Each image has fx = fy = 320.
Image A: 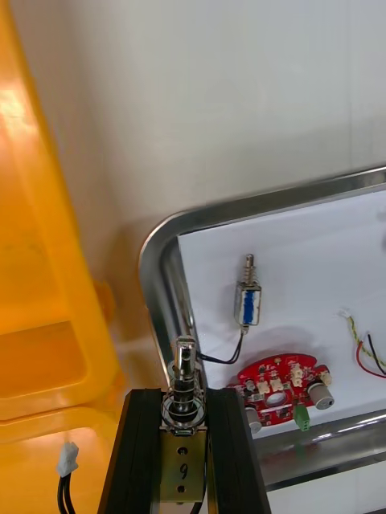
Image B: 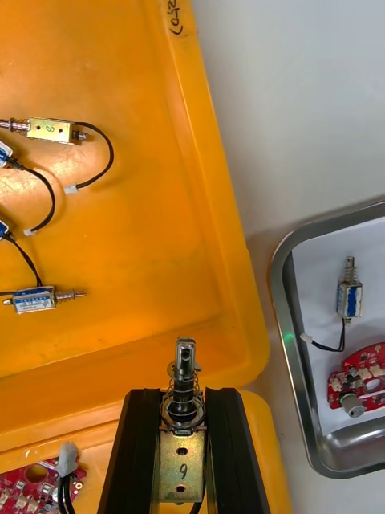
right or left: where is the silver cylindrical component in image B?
right
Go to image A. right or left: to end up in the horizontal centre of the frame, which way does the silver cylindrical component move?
left
